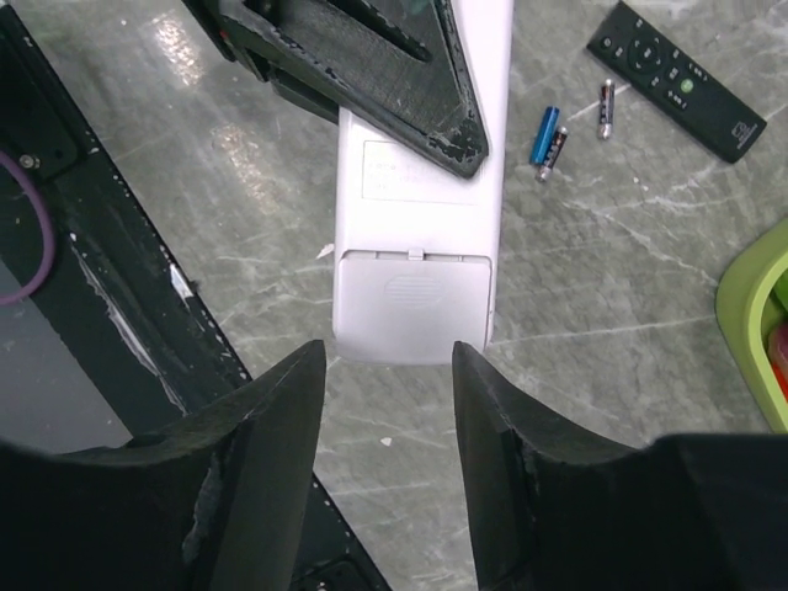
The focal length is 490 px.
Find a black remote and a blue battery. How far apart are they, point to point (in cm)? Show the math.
Black remote: at (628, 43), depth ≈ 35.6 cm
Blue battery: at (550, 113), depth ≈ 36.9 cm
Gap in the image plane ≈ 7.3 cm
Depth gap = 36.9 − 35.6 = 1.3 cm
Straight-line distance = √(gap in the image plane² + depth gap²) = √(7.3² + 1.3²) = 7.4 cm
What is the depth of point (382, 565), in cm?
46.0
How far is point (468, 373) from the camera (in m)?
0.115
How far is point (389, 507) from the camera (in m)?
0.447
